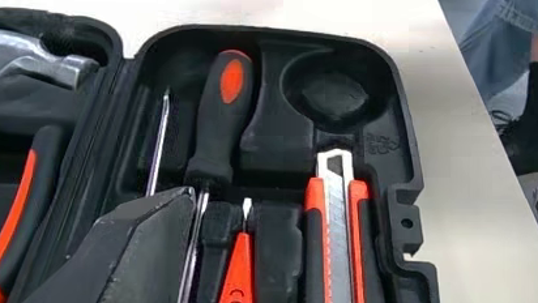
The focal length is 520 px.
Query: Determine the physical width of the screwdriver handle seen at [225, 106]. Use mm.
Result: 22 millimeters
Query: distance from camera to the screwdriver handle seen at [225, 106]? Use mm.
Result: 242 millimeters
